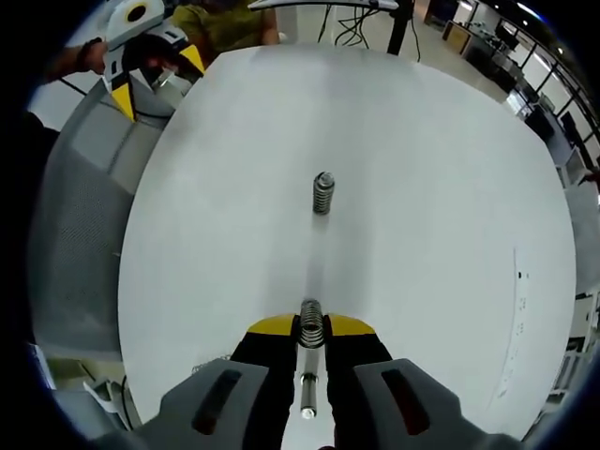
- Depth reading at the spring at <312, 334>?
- About 10.2 centimetres.
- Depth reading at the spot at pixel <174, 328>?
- About 15.9 centimetres.
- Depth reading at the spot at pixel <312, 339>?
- About 9.9 centimetres.
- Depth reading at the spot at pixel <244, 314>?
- About 16.6 centimetres.
